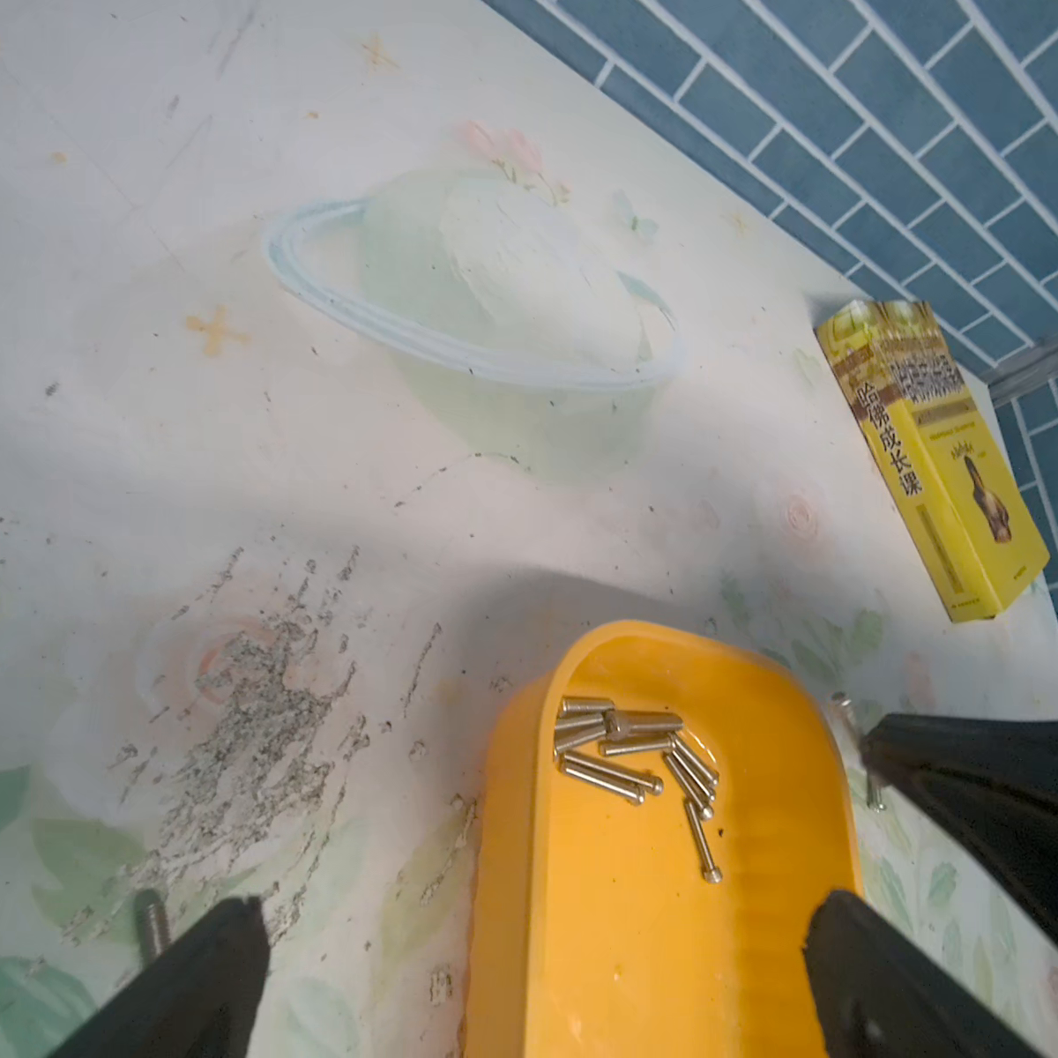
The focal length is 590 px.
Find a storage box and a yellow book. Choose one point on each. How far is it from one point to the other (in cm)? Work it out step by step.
Storage box: pixel (623, 934), depth ≈ 25.5 cm
Yellow book: pixel (934, 467), depth ≈ 48.5 cm
Gap across the image ≈ 36.6 cm
Depth gap = 48.5 - 25.5 = 23.0 cm
Straight-line distance = √(gap across the image² + depth gap²) = √(36.6² + 23.0²) = 43.2 cm
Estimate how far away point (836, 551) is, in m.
0.442
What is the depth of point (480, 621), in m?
0.266
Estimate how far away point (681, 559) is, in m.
0.348
